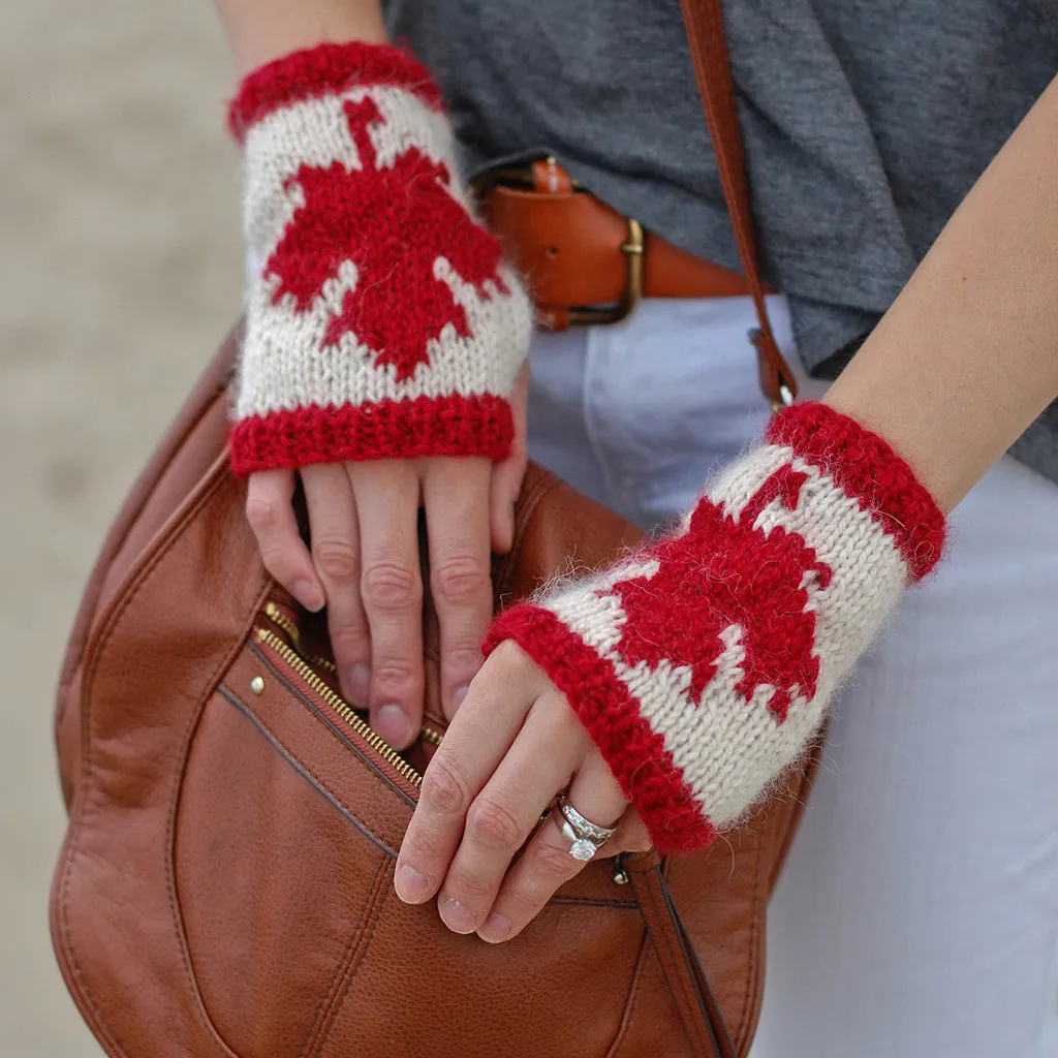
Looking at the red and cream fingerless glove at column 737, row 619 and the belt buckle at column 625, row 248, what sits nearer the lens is the red and cream fingerless glove.
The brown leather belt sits 22.8in from the camera.
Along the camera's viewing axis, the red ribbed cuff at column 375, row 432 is 20.4in out.
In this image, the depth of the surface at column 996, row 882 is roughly 22.3in.
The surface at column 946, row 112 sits 21.1in from the camera.
